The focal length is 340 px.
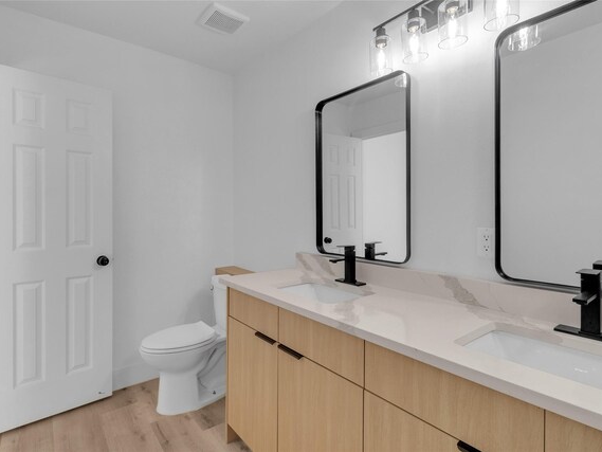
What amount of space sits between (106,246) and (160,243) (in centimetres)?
42

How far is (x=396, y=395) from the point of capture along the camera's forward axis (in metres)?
0.97

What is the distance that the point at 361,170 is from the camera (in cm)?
183

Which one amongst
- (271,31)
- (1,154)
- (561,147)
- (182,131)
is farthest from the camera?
(182,131)

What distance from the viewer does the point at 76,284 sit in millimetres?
2051

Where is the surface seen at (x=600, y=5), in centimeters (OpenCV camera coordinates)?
(93, -68, 109)

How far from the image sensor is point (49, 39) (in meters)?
2.04

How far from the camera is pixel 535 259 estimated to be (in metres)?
1.23

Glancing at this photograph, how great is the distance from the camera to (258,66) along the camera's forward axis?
2.56 meters

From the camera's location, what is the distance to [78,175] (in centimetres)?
205

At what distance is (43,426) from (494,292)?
2.44 meters

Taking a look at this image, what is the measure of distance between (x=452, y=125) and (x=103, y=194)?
205 centimetres

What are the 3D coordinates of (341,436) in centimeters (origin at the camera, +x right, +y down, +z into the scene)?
(13, 70, 114)

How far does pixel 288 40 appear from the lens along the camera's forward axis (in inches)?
90.2

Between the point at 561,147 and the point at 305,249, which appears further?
the point at 305,249

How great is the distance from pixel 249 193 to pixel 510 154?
6.07 feet

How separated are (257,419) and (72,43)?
250 centimetres

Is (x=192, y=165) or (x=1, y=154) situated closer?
(x=1, y=154)

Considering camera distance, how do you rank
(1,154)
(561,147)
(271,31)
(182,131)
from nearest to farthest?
(561,147)
(1,154)
(271,31)
(182,131)

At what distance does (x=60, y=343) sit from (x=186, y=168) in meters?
1.45

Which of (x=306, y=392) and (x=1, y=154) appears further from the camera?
(x=1, y=154)

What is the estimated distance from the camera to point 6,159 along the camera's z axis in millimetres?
1808

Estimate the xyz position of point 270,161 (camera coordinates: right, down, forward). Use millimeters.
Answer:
(-229, -474, 2468)
